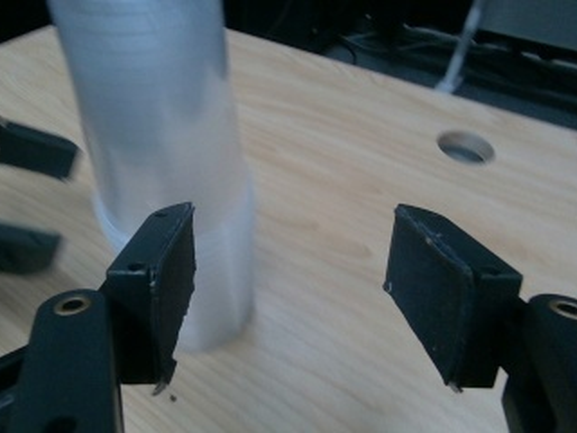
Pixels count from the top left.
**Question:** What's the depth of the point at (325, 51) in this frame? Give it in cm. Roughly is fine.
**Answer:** 184cm

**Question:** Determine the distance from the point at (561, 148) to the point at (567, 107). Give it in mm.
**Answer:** 1565mm

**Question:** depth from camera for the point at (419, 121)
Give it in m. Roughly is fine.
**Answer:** 0.40m

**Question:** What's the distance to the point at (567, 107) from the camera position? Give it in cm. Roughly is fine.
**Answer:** 164cm

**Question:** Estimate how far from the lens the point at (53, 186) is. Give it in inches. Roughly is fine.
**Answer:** 12in

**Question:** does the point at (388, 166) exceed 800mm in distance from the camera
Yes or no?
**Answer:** no

